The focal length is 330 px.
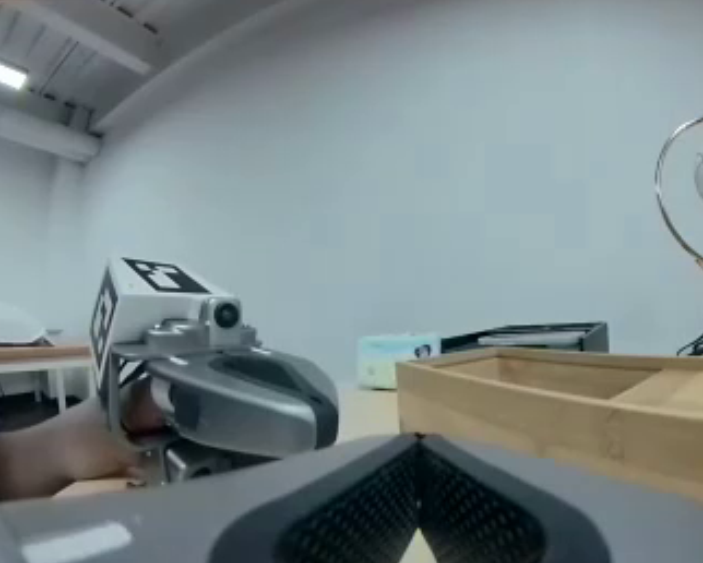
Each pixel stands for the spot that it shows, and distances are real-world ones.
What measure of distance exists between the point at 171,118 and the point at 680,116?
2.656 meters

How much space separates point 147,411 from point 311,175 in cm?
133.6

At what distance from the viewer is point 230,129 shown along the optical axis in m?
1.665

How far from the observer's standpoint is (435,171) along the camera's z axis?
1.169 metres

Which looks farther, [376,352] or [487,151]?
[487,151]

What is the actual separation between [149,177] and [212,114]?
2.031 feet

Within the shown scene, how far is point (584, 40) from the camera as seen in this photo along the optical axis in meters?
0.920

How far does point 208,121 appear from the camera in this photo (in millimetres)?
1756

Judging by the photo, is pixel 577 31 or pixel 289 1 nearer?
pixel 577 31

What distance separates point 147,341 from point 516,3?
1.697 metres

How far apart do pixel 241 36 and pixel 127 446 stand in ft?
7.437

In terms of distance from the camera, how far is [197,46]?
1885 mm

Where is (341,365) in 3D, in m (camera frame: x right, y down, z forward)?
(-0.044, 0.336, 1.312)

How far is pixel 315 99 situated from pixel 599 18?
1.296 meters

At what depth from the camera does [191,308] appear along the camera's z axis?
231mm

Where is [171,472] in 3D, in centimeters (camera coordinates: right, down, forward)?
(-11.1, 11.2, 17.6)

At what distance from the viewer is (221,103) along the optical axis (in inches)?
67.74

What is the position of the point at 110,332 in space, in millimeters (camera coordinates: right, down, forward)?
(-155, 32, 194)

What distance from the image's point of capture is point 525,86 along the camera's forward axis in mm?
1026

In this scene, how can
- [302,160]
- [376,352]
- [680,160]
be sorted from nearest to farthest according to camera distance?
[376,352]
[680,160]
[302,160]

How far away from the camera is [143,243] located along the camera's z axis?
6.427ft

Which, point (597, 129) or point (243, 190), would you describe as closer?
point (597, 129)

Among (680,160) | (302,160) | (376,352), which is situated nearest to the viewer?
(376,352)
